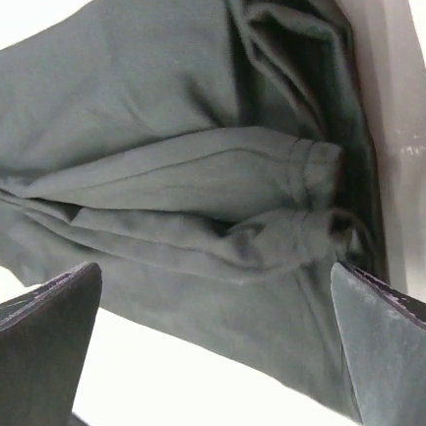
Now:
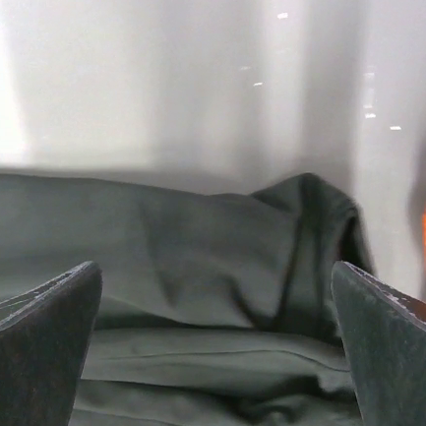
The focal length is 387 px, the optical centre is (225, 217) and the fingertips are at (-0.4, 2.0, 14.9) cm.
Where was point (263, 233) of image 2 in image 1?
[203, 9]
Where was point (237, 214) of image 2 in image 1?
out of view
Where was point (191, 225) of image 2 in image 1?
[141, 22]
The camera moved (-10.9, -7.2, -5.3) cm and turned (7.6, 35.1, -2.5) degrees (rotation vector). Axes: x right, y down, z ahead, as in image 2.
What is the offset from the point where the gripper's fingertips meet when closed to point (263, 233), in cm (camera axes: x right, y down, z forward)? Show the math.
Match in image 1: (203, 9)
Lens distortion: small
Corrected for the turn = (203, 9) rotated by (-7.6, -35.1, 2.5) degrees = (-58, 23)
Parallax in x = -58 - 263 = -321 px
Pixels from centre = -58 - 225 = -283 px
Depth = (focal length * move right - pixels from centre * move ahead) / parallax = (387 * (-10.9) - (-283) * (-5.3)) / (-321) = (-4218.3 - 1499.9) / (-321) = -5718.2 / (-321) = 17.8 cm
Right of the camera = (x - centre x) * depth / focal length = (263 - 225) * 17.8 / 387 = 1.7 cm
Down from the camera = (y - centre y) * depth / focal length = (233 - 217) * 17.8 / 387 = 0.7 cm
Offset = (right, down, depth) - fingertips = (1.7, 0.7, 17.8) - (-0.4, 2.0, 14.9) = (2.1, -1.3, 2.9) cm
Between the fingers? no
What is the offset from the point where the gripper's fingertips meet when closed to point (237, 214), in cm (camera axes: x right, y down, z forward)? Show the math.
Match in image 1: out of view, so can't triangulate
Estimated depth ~ 17.3 cm
Right of the camera = (x - centre x) * depth / focal length = (237 - 225) * 17.3 / 387 = 0.5 cm
Down from the camera = (y - centre y) * depth / focal length = (214 - 217) * 17.3 / 387 = -0.1 cm
Offset = (right, down, depth) - fingertips = (0.5, -0.1, 17.3) - (-0.4, 2.0, 14.9) = (0.9, -2.1, 2.4) cm
Between the fingers? no
